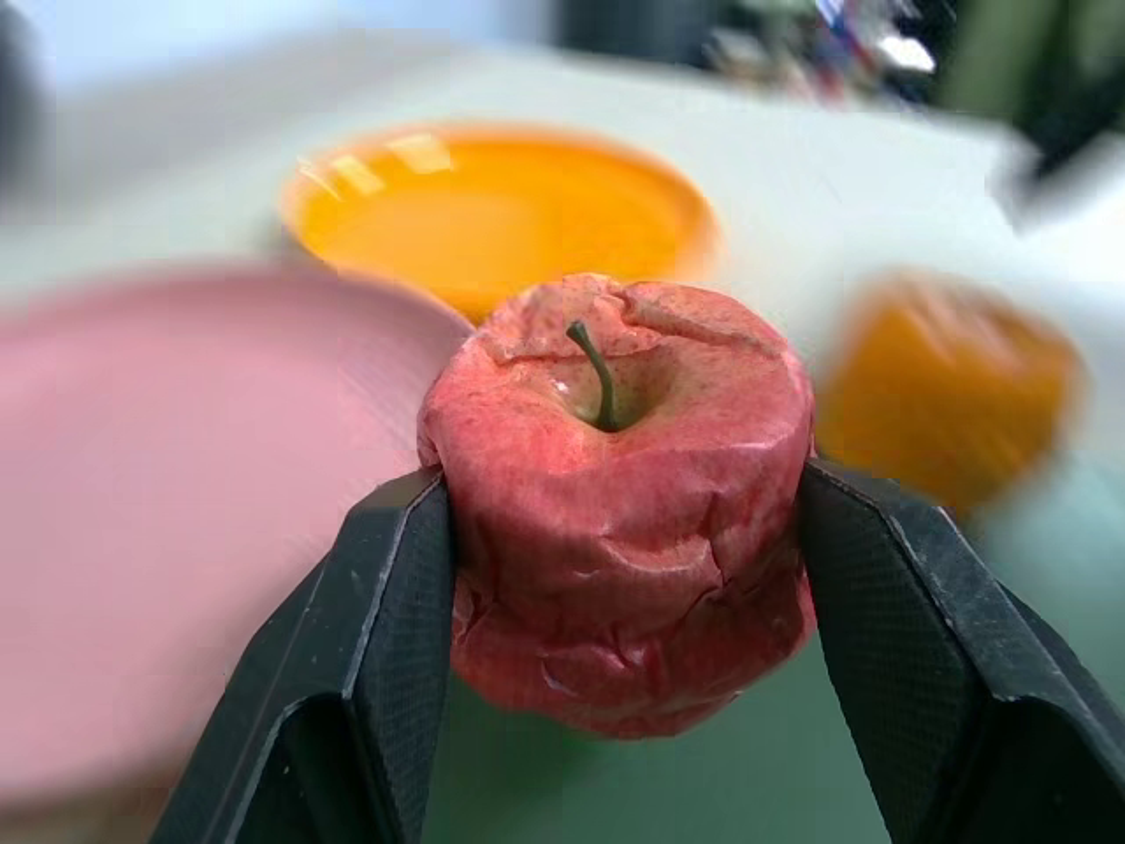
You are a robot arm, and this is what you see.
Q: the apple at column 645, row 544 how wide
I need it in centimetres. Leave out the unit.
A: 4.6
